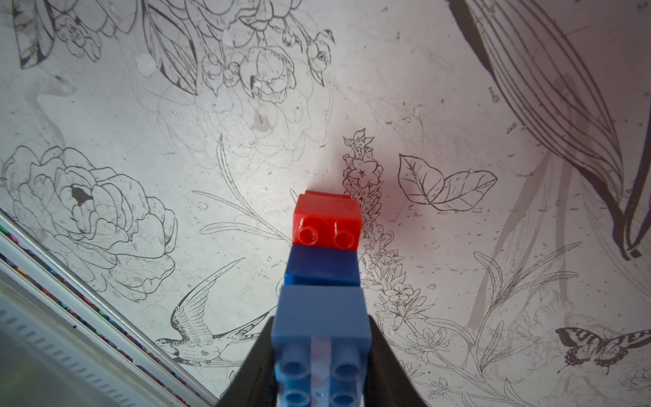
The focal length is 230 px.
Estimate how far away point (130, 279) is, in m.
0.21
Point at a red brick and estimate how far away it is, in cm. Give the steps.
Position in the image: (328, 218)
Opposite edges: (293, 216), (362, 224)
Apparent span = sqrt((362 - 293)**2 + (224 - 216)**2) = 69 px
Real span ~ 3.2 cm
Distance from the camera = focal length * real span / apparent span = 230 * 3.2 / 69 = 10.7 cm
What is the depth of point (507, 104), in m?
0.13
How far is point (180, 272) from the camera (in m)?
0.20
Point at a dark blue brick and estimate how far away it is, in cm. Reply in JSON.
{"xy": [322, 270], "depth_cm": 9.6}
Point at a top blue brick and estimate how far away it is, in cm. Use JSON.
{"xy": [322, 316], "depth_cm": 7.7}
